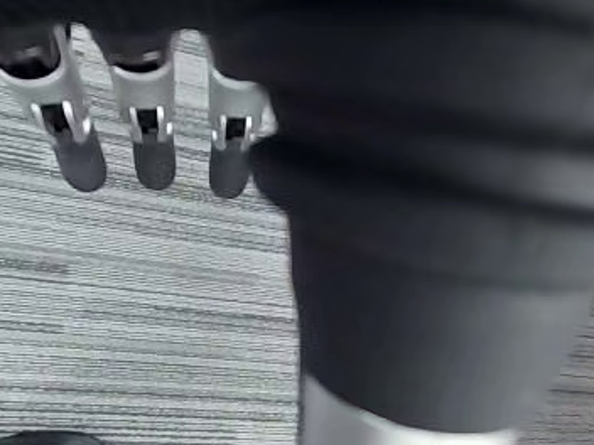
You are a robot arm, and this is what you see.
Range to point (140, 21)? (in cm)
6.3 cm
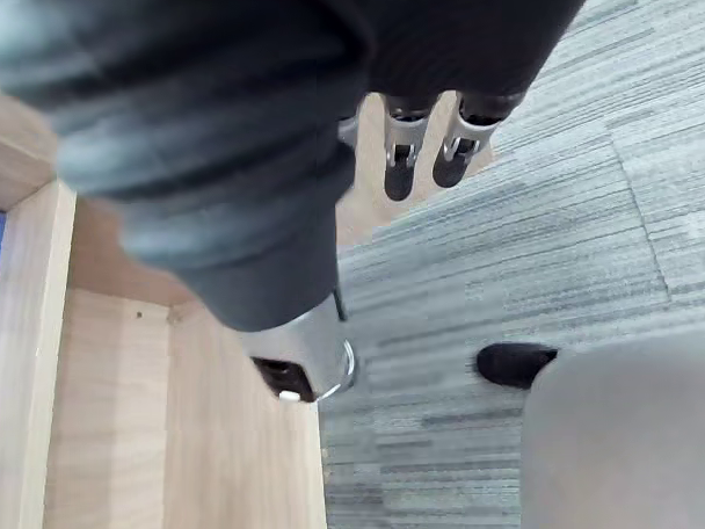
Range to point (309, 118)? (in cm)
7.6 cm
